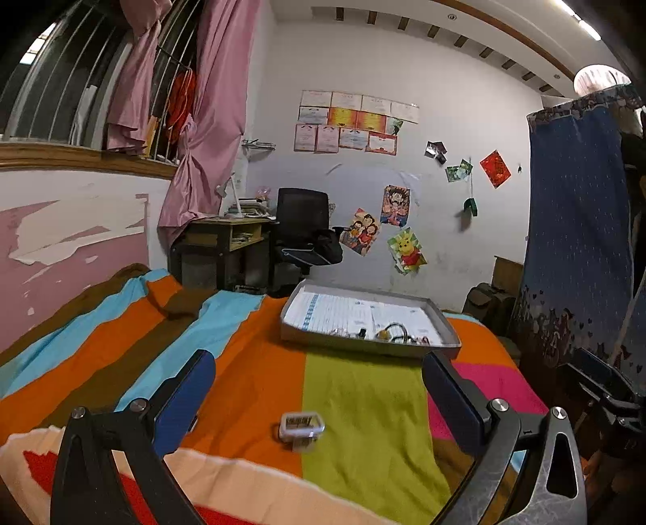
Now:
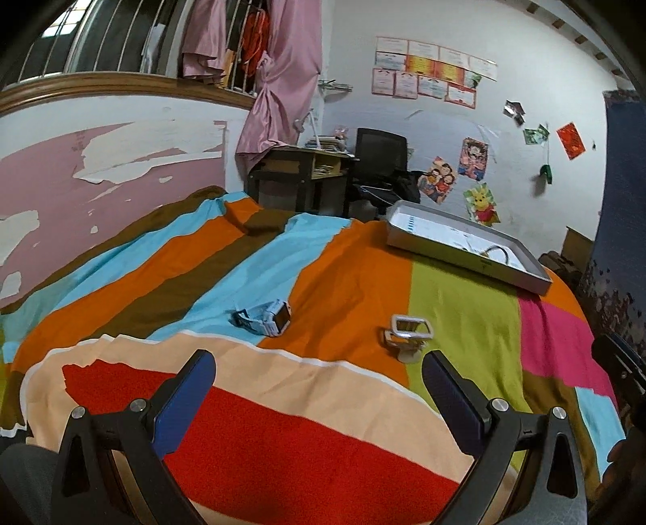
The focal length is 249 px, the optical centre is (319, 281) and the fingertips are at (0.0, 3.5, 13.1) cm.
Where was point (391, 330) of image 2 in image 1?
[281, 428]
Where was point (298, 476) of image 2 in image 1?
out of view
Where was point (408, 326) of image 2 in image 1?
[299, 422]
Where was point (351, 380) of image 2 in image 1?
[247, 475]
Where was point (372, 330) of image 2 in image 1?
[267, 427]
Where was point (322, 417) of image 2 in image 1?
[225, 507]
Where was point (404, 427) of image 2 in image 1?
[298, 510]
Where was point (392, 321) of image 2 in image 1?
[282, 420]
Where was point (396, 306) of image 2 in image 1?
[289, 402]
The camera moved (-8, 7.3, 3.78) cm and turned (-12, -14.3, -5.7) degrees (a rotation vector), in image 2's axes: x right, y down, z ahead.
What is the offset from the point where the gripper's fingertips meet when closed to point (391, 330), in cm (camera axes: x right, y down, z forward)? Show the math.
Match in image 1: (281, 428)
Lens distortion: too large to triangulate
Depth ≈ 30.2 cm
Right of the camera ≈ 9.1 cm
Down from the camera ≈ 6.3 cm
Offset = (right, down, depth) − fingertips = (9.1, 6.3, 30.2) − (0.0, 3.5, 13.1) = (9.1, 2.8, 17.1) cm
Between the fingers? no
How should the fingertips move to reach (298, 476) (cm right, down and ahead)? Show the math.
Match in image 1: out of view, so can't triangulate
Depth ≈ 15.8 cm
Right of the camera ≈ -1.7 cm
Down from the camera ≈ 16.1 cm
Offset = (right, down, depth) − fingertips = (-1.7, 16.1, 15.8) − (0.0, 3.5, 13.1) = (-1.7, 12.6, 2.7) cm
Between the fingers? no
